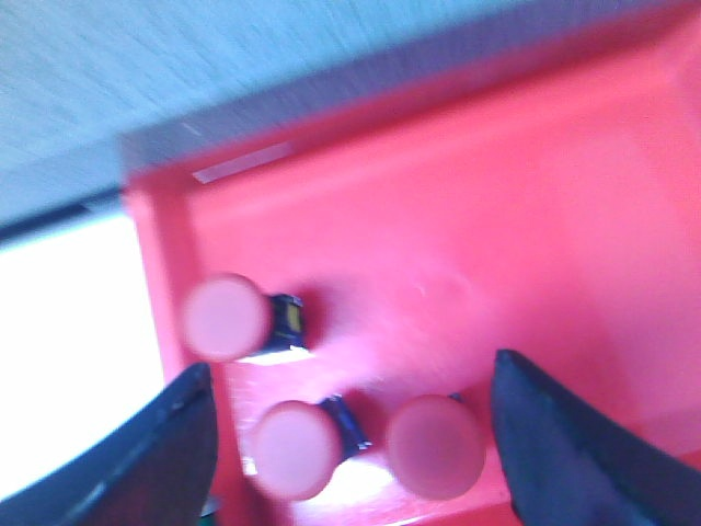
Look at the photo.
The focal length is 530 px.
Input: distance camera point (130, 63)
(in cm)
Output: 23.3
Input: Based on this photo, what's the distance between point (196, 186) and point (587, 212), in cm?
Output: 21.6
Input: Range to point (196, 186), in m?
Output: 0.309
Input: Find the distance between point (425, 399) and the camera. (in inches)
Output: 8.3
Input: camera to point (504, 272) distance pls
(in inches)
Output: 11.3
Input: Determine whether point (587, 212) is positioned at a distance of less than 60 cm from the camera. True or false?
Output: True
